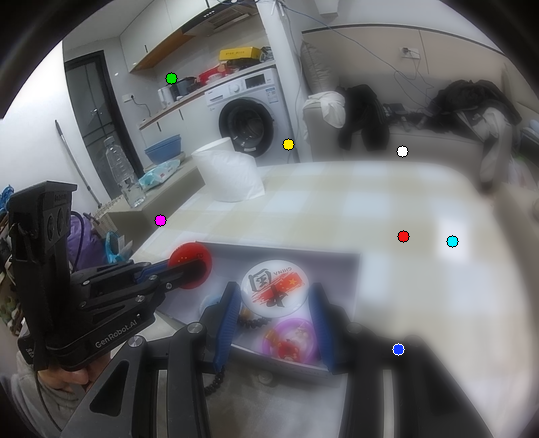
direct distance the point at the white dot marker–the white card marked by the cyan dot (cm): 91.4
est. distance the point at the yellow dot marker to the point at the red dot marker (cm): 129.1
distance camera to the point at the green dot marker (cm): 170.1
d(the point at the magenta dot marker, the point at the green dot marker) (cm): 236.1
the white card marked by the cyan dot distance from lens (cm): 19.8
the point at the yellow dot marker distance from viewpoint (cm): 135.7
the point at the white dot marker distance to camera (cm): 87.8
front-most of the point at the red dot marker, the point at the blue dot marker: point at the blue dot marker
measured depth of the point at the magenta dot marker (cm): 48.8
